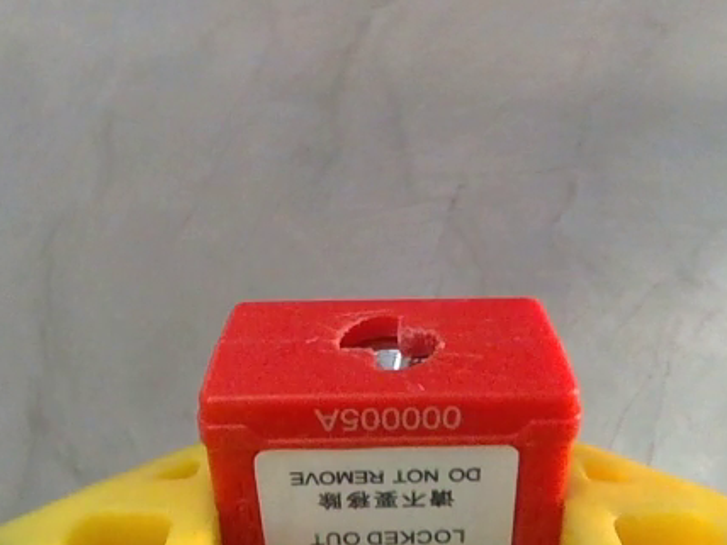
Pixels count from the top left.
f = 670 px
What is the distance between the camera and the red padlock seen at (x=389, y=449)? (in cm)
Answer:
6.7 cm, roughly.
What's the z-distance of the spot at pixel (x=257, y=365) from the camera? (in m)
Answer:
It's 0.071 m away.
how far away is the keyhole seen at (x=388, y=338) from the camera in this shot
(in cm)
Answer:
Maybe 7.9 cm.
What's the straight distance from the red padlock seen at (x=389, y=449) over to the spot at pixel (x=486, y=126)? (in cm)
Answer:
Best guess: 26.7 cm.
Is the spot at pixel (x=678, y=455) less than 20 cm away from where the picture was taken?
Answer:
No.
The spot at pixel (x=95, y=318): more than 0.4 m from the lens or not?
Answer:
No.
